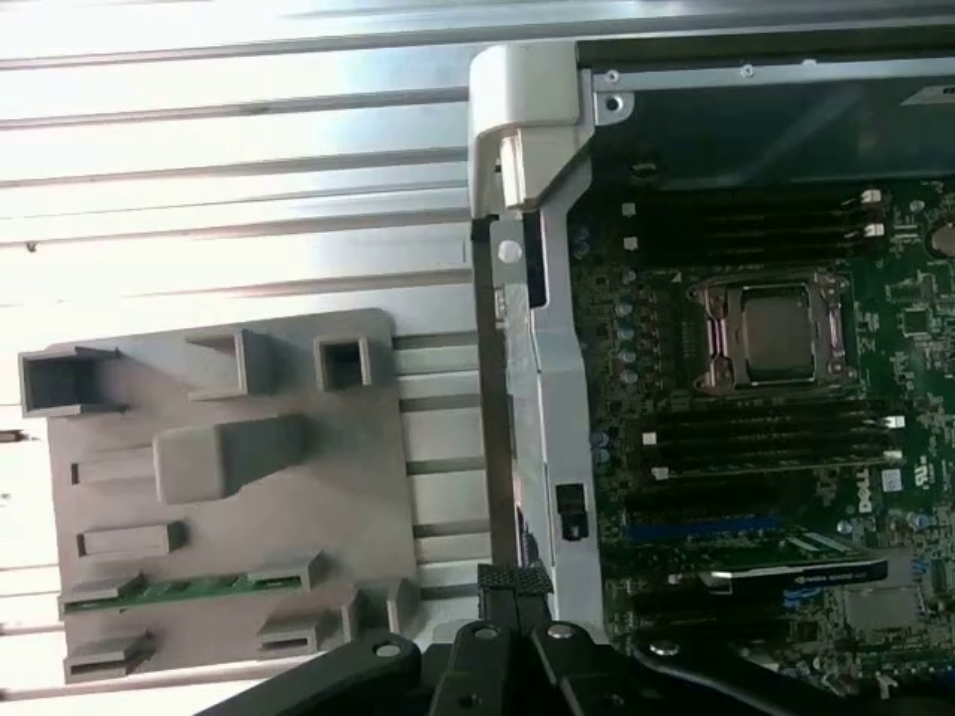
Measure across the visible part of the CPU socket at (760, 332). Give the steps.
Actual span ≈ 8.4 cm
Endpoints: (708, 337), (842, 326)
Span in pixels = √((842 − 708)² + (337 − 326)²) = 134 px
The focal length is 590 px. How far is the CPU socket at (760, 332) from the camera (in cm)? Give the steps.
Distance from the camera = focal length × actual span ÷ span in pixels = 590 × 8.4 ÷ 134 = 37.0 cm
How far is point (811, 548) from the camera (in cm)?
30.4
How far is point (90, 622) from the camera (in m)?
0.355
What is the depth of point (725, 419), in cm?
35.6
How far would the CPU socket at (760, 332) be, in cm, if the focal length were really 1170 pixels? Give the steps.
Distance from the camera = focal length × actual span ÷ span in pixels = 1170 × 8.4 ÷ 134 = 73.3 cm
